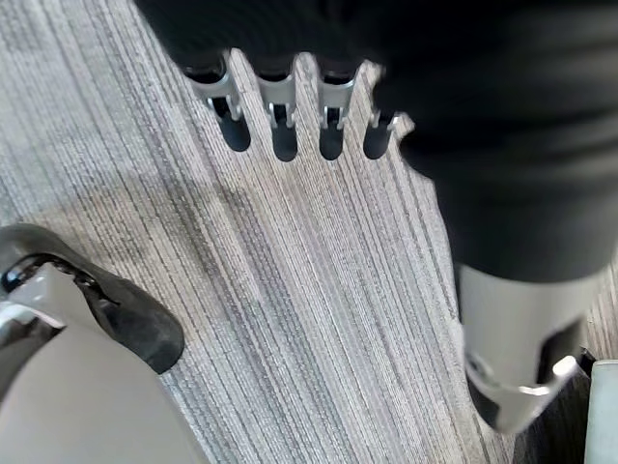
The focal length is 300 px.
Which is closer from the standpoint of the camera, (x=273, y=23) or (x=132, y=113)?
(x=273, y=23)

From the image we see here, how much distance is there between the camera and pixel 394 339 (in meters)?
0.505

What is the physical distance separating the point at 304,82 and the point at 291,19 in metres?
0.403

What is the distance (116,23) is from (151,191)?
0.582 ft

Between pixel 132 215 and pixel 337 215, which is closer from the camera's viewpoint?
pixel 132 215

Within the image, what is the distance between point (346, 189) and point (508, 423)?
1.290ft

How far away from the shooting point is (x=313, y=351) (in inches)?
16.87

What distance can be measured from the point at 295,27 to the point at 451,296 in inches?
23.36

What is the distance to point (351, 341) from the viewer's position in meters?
0.461

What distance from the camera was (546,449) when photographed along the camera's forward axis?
0.726m

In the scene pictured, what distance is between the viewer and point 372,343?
1.577 ft

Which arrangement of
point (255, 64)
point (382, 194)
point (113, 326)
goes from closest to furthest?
point (255, 64), point (113, 326), point (382, 194)

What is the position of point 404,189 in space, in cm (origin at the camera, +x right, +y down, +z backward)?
(15.1, -10.3, -51.7)

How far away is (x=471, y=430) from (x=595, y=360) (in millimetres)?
396

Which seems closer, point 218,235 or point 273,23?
point 273,23

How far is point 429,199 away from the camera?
1.798 feet

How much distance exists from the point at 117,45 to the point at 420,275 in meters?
0.522

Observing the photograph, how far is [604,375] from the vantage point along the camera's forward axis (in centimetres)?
60.4

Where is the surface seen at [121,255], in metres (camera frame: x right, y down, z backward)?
(-0.205, 0.006, -0.318)

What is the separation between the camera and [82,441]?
10.3 centimetres

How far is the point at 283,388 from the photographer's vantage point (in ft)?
1.332

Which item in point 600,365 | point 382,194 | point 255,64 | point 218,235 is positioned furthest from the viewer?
point 600,365

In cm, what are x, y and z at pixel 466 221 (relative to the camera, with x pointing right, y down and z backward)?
(3.2, -0.6, -6.4)
